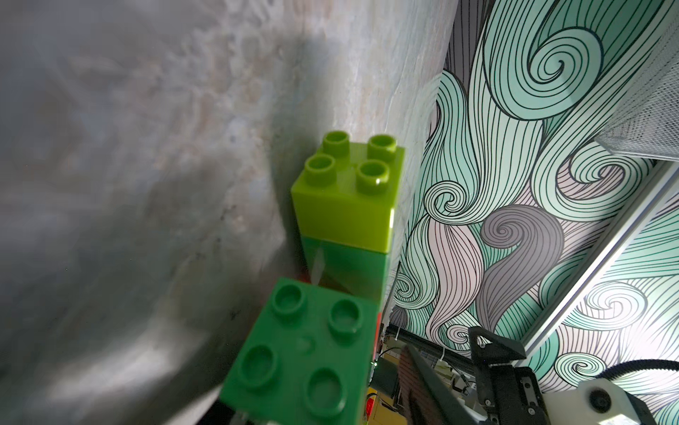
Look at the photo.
Relative to point (222, 227), point (557, 346) is further back by 61.8 cm.
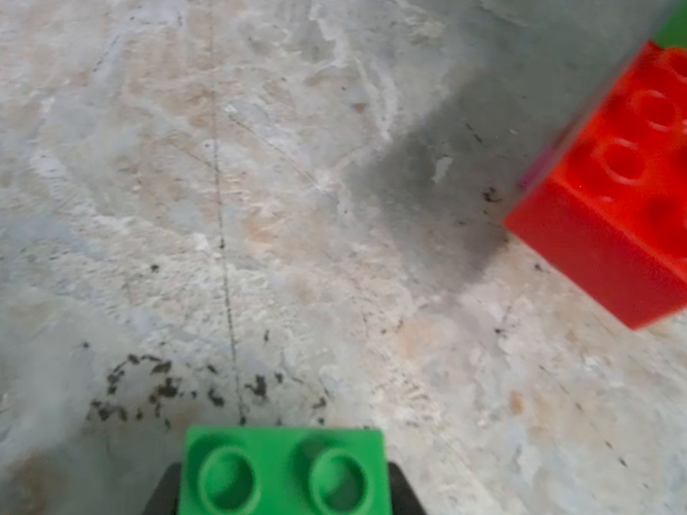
Relative to point (395, 327), point (232, 54) is further back by 2.3 cm.
